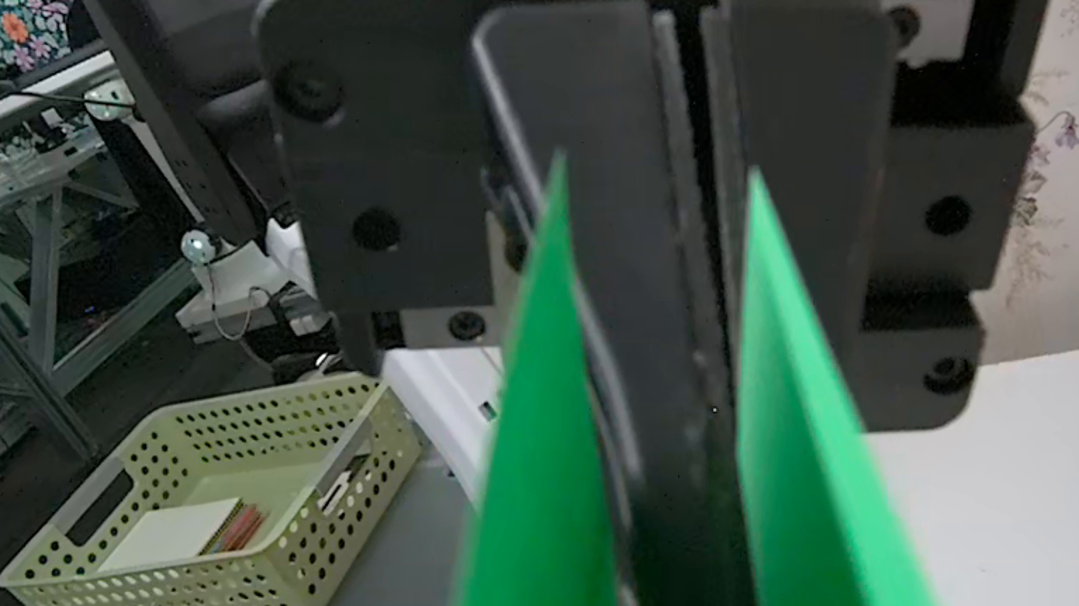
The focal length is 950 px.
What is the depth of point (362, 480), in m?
0.782
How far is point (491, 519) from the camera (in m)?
0.064
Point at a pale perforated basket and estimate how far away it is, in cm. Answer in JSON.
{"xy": [252, 449], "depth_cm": 91.5}
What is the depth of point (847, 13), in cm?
10.1
